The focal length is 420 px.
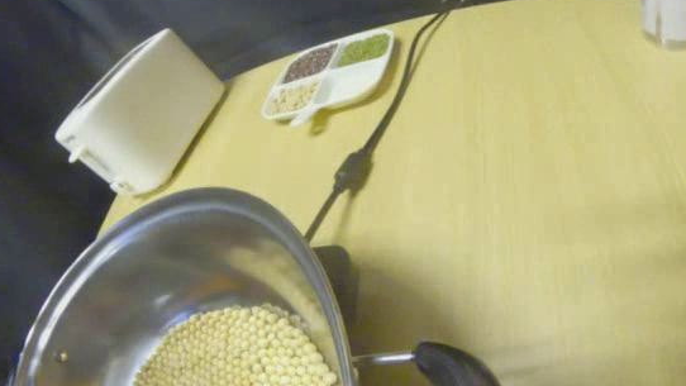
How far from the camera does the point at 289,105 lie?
1.586 feet

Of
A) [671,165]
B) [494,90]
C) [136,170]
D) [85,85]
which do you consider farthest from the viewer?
[85,85]

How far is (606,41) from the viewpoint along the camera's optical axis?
344 mm

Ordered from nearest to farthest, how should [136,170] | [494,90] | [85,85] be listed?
[494,90], [136,170], [85,85]

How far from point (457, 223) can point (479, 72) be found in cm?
21.1

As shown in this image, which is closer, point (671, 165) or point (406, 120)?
point (671, 165)

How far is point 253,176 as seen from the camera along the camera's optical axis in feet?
1.460

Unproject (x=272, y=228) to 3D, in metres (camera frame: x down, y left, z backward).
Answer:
(0.017, 0.030, -0.173)

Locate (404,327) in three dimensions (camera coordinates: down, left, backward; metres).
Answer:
(0.098, -0.038, -0.248)

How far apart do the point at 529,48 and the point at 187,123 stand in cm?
46.8

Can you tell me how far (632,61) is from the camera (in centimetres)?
30.8

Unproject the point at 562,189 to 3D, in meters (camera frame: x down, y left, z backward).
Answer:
(-0.007, -0.154, -0.259)

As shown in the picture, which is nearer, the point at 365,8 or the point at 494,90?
the point at 494,90

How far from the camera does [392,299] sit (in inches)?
10.49

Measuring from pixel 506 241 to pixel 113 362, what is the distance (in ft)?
0.991

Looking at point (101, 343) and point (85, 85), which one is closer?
point (101, 343)

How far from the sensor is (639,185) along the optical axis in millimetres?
228

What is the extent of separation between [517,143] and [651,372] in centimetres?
22.0

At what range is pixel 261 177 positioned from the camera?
1.427 ft

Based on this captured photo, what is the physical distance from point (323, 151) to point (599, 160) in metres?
0.259

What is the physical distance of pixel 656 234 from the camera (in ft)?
0.657

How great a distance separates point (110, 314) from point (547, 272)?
30.0 cm

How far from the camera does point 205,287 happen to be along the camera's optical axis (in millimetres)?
247
